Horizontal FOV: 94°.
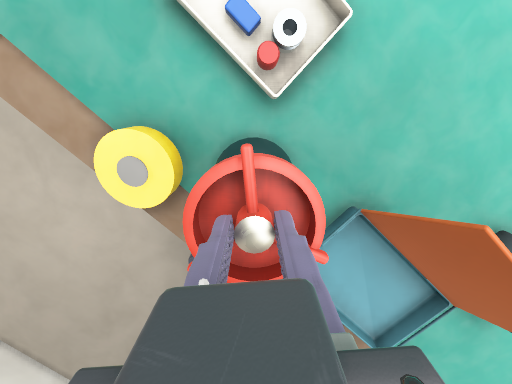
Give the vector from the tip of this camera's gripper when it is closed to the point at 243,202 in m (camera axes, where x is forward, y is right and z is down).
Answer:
(0.017, -0.008, -0.014)

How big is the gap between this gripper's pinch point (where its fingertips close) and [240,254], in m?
0.043

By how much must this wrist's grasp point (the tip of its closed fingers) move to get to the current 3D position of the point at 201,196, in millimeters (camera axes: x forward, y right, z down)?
(0, -37, -19)

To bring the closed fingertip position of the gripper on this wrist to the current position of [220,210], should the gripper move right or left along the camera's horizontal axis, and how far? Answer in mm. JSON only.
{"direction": "left", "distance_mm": 26}

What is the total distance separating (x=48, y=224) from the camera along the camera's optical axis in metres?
1.131

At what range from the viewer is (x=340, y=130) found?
1.043 feet

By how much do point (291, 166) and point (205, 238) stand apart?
90mm

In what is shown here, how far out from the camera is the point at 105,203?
110.6cm

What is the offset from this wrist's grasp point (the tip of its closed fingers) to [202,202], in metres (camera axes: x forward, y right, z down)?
(0.017, -0.040, -0.014)

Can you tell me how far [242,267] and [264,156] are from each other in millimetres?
97

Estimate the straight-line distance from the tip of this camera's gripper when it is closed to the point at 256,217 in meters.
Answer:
0.012

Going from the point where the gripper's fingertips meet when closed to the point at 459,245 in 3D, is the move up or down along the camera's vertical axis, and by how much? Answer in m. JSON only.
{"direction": "down", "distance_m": 0.027}

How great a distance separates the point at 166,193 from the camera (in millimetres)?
309

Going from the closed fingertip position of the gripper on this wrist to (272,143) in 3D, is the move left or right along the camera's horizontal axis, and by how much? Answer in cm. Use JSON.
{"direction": "right", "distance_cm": 2.3}

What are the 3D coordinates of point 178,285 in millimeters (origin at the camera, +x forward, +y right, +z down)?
(1233, -401, 483)

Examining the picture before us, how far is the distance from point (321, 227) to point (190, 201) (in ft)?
0.310

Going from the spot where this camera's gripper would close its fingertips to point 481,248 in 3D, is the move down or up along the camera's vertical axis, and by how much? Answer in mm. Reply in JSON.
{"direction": "down", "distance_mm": 25}

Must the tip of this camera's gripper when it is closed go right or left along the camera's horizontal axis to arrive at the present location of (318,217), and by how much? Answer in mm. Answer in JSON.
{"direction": "right", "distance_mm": 46}

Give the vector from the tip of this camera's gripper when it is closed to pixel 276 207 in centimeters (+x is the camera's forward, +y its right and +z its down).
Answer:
(1.8, 1.7, -1.0)

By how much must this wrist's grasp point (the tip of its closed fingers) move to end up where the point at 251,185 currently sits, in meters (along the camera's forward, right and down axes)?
(-0.009, -0.002, -0.026)
